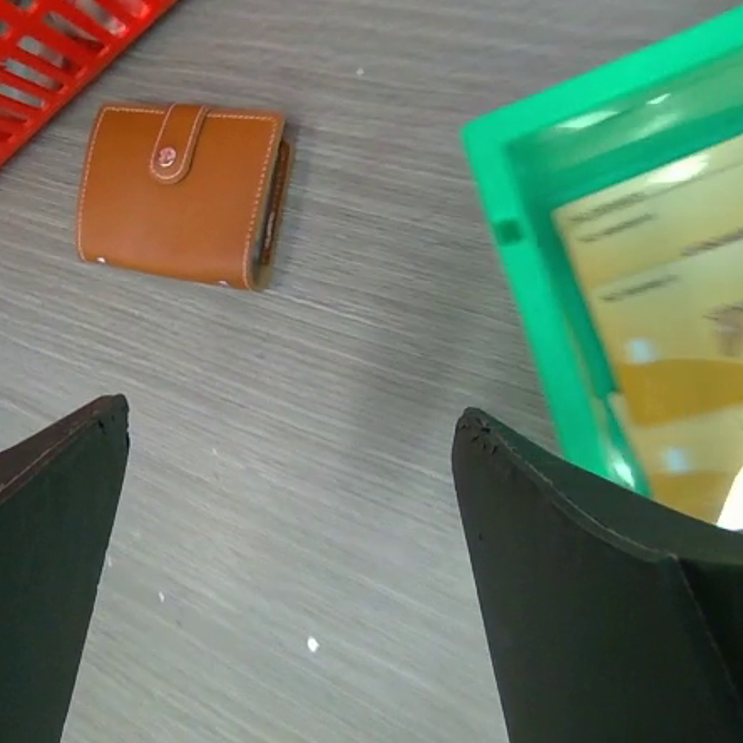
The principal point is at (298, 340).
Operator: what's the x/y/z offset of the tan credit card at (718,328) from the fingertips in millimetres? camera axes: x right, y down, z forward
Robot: (149, -22, 77)
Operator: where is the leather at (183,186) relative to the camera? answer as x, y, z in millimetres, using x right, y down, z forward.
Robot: (-53, -71, 300)
